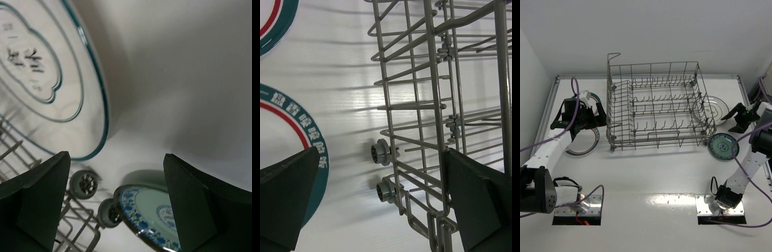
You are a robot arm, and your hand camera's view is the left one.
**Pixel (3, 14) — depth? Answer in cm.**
16 cm

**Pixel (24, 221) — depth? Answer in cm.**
8 cm

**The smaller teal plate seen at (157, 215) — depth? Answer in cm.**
23 cm

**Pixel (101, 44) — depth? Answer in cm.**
13 cm

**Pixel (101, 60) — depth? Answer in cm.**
14 cm

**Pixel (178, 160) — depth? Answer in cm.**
12 cm

